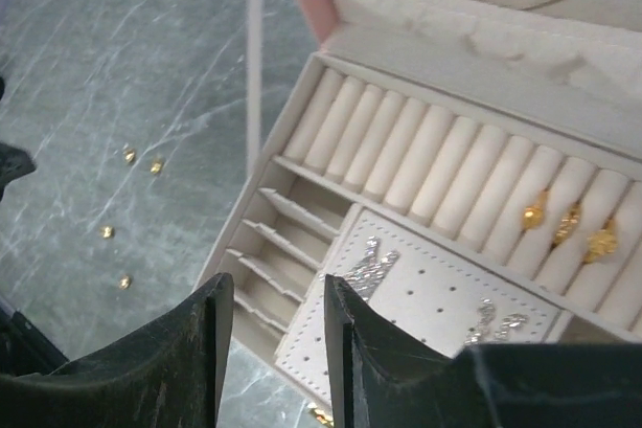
Dragging the box near (480, 113) to the right in the image: away from the centre or toward the centre? Answer in JSON.
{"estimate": "away from the centre"}
Suppose the gold earring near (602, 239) gets bumped rightward in the photo. Does that move it toward the centre? Answer in JSON.
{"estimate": "no"}
Is the gold earring in the direction the gripper goes when it moves right in the camera image? Answer in JSON.
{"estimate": "yes"}
